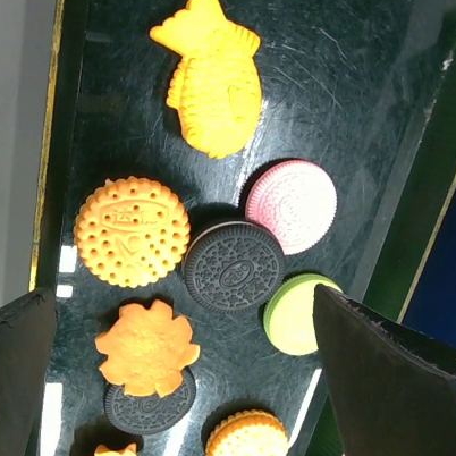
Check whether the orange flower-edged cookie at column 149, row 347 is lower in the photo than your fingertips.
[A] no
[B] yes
B
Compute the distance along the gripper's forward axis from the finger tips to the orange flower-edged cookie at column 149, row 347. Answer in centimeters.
0.9 centimeters.
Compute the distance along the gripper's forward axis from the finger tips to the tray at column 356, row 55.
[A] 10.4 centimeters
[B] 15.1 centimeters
A
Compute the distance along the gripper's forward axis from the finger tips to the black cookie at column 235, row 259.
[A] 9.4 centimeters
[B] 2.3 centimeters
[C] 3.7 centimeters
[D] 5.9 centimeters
C
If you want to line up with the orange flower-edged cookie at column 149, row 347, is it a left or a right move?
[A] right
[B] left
B
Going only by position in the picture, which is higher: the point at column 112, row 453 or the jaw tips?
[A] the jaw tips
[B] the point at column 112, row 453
A
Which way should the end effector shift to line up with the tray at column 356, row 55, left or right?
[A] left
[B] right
B
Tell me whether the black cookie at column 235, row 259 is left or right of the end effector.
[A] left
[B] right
B
